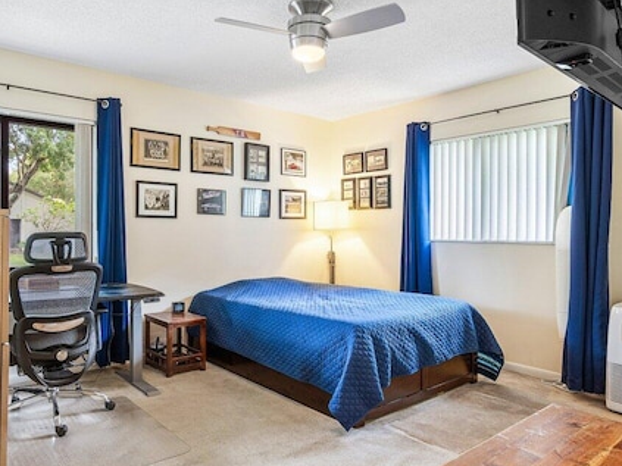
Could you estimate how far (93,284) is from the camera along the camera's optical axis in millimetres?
2674

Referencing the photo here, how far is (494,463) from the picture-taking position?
122cm

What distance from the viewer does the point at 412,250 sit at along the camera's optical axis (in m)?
4.63

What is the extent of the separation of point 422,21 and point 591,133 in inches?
62.6

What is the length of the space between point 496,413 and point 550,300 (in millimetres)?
1270

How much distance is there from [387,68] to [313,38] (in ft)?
4.25

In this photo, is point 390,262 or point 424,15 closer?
point 424,15

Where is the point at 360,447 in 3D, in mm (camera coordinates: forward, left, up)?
(2580, -260, -1182)

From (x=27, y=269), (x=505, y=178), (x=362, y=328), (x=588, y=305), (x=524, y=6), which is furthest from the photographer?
(x=505, y=178)

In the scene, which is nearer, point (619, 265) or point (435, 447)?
point (435, 447)

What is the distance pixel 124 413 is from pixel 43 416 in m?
0.50

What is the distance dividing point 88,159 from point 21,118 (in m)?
0.60

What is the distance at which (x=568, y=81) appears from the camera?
3893 mm

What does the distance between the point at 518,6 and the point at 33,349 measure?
2773mm

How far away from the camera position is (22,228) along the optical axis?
11.2 feet

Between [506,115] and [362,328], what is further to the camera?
[506,115]

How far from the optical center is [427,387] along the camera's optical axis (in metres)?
3.35

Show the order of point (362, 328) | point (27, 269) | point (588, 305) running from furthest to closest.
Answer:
point (588, 305) > point (362, 328) > point (27, 269)

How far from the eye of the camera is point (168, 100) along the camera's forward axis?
13.6ft

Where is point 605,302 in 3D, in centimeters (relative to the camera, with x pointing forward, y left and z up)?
(355, -204, -49)

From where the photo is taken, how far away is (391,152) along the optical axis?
4.99 metres

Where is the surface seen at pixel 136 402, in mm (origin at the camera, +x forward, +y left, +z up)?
(3003, 1212, -1167)

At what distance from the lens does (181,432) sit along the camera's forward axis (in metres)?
2.60
